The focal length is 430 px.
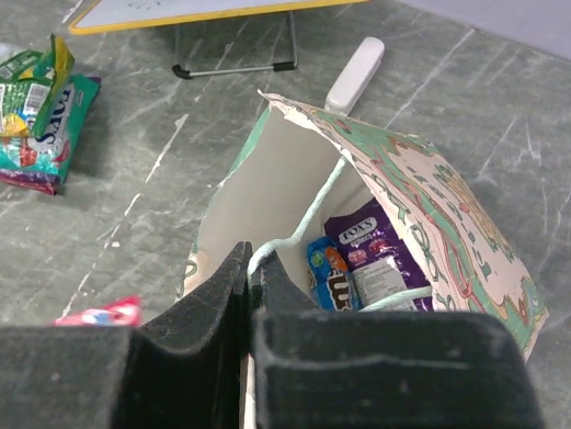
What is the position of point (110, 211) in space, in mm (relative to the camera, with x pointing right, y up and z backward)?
(-199, 4, -481)

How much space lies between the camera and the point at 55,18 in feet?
1.84

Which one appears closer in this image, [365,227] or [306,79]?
[365,227]

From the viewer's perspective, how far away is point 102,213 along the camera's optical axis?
1.575 ft

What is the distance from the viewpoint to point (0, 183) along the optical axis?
19.28 inches

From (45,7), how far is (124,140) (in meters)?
0.25

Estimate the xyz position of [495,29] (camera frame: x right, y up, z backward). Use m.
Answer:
(0.272, 0.240, -0.554)

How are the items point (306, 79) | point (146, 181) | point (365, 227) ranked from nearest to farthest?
point (365, 227) < point (146, 181) < point (306, 79)

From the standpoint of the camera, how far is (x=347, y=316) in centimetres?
4.4

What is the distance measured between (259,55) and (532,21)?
337 mm

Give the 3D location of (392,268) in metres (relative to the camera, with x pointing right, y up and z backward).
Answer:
(0.106, -0.053, -0.431)

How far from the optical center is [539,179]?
496mm

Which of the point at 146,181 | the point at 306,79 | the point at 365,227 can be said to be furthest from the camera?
the point at 306,79

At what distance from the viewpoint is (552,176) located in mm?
498

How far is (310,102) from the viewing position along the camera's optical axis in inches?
20.61

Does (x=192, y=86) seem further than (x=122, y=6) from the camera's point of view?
Yes

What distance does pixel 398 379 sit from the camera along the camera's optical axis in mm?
42

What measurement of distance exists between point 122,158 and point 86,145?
5.0 cm

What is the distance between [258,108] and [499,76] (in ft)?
1.00

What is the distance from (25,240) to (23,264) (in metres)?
0.03

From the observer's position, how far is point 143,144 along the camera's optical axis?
19.90 inches

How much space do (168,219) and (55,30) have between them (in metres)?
0.32

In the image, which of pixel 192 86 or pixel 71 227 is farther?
pixel 192 86
